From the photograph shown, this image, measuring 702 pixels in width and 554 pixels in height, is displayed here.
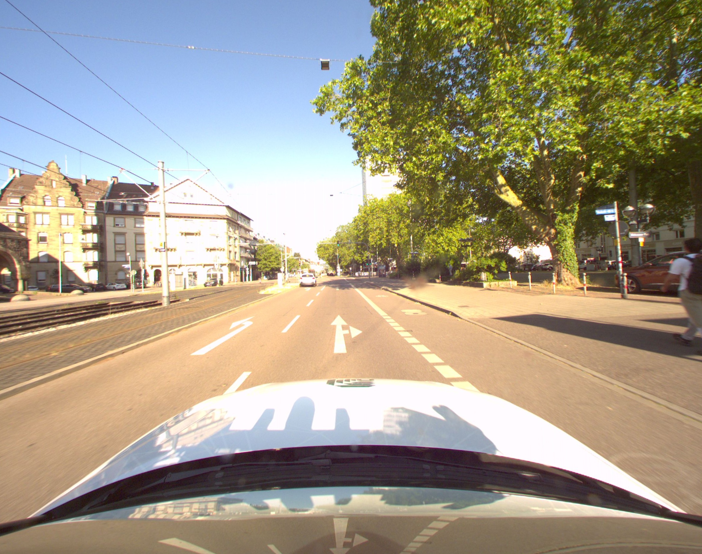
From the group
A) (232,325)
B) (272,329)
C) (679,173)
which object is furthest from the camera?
(679,173)

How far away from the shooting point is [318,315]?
35.8ft

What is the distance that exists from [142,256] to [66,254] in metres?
12.2

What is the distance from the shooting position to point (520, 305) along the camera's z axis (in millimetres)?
10829

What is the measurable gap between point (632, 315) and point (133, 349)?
12.2 meters

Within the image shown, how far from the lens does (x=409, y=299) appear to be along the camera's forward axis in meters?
16.1

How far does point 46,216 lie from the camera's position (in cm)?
5405

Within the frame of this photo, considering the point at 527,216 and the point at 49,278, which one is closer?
the point at 527,216

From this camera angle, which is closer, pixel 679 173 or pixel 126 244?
pixel 679 173

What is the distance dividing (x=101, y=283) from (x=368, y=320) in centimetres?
6990

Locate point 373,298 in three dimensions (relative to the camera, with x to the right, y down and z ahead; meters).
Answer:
(1.39, 1.29, 18.00)

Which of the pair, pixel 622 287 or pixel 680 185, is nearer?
pixel 622 287

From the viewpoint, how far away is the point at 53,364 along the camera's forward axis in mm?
5107

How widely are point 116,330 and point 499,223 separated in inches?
985

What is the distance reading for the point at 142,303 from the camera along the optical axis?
60.6 ft

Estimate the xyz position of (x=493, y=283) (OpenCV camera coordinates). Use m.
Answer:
(8.85, 0.41, 18.30)

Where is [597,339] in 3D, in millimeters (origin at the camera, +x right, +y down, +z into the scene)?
(4850, 1200, 5848)

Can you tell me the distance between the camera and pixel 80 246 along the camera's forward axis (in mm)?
55500

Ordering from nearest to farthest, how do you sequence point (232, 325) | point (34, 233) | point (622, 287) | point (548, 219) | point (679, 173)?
point (232, 325) → point (622, 287) → point (548, 219) → point (679, 173) → point (34, 233)

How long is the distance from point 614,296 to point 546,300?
257 cm

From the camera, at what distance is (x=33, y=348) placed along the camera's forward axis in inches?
256

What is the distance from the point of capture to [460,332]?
24.9 ft

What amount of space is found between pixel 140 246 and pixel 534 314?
7255 cm
